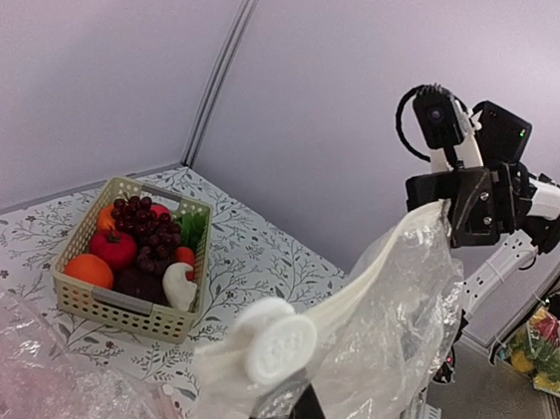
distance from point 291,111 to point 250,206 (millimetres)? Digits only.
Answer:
289
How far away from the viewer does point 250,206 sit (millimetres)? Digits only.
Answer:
956
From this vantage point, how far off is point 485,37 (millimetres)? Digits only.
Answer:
584
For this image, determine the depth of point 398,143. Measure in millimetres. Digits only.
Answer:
738
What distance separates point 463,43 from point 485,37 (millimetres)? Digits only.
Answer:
54
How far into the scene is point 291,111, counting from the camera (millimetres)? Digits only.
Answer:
836
